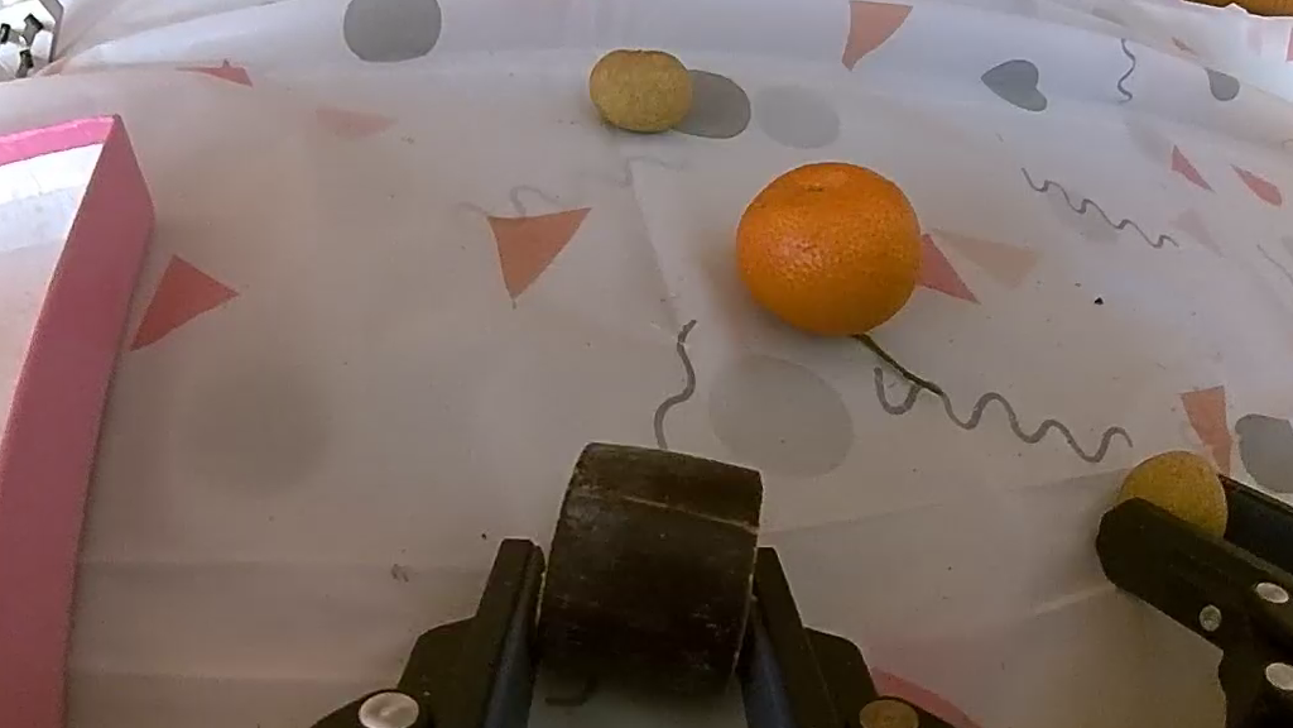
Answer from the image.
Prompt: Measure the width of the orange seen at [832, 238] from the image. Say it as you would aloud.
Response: Four centimetres

